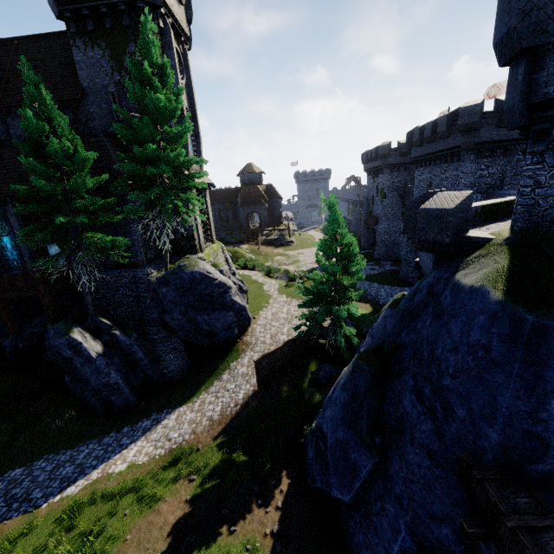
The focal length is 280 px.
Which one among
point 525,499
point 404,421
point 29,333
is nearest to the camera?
point 525,499

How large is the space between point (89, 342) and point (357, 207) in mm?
68445

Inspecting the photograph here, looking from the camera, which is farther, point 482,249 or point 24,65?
point 24,65

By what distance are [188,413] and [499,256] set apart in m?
17.1

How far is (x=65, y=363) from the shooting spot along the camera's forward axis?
56.5 ft

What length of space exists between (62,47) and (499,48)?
90.0 ft

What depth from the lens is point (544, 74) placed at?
24.0 ft

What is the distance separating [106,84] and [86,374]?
63.5 ft

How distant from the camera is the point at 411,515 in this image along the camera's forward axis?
8086 millimetres

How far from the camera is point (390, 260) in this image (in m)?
44.0

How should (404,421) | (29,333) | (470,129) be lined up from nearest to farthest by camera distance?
(404,421)
(29,333)
(470,129)

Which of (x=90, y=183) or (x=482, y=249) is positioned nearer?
(x=482, y=249)

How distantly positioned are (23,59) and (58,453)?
20.2 meters

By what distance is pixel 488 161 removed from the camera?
902 inches

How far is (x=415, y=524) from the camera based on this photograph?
8.02 meters

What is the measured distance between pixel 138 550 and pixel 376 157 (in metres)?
48.1

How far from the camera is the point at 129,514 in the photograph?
11.9 m

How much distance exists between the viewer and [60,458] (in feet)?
48.9

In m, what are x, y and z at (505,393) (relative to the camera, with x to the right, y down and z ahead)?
(5.37, 2.73, 6.49)

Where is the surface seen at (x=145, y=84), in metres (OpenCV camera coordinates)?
(-6.56, -9.63, 13.85)

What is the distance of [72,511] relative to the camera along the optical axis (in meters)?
11.9

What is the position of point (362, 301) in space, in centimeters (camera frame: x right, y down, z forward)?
(901, 261, 2928)

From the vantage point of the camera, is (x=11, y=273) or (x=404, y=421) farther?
(x=11, y=273)
